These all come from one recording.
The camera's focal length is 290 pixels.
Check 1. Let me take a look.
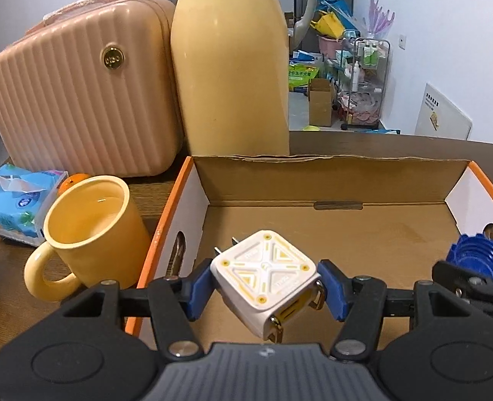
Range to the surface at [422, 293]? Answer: about 8.1 centimeters
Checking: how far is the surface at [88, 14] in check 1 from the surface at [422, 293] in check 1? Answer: about 36.5 centimeters
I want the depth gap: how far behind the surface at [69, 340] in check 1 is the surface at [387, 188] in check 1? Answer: about 24.3 centimeters
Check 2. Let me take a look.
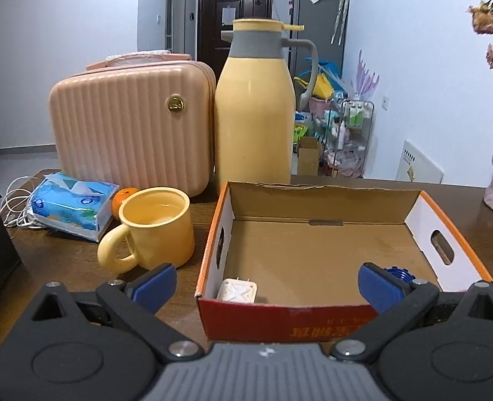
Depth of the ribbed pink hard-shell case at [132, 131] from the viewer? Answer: about 43.6 centimeters
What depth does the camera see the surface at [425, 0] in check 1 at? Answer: about 96.1 centimeters
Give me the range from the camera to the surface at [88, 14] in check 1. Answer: about 22.9 centimeters
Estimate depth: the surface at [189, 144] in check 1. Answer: about 35.8 centimeters
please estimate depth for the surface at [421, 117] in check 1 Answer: about 120.5 centimeters
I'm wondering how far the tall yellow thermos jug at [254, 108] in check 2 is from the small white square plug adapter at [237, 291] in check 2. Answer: about 27.0 centimeters
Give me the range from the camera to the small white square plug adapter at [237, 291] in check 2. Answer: about 29.6 centimeters
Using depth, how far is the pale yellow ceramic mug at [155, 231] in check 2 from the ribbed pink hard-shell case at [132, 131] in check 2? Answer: about 20.1 centimeters
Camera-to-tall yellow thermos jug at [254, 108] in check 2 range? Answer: about 42.3 centimeters
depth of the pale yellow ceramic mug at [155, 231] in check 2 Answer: about 32.7 centimeters
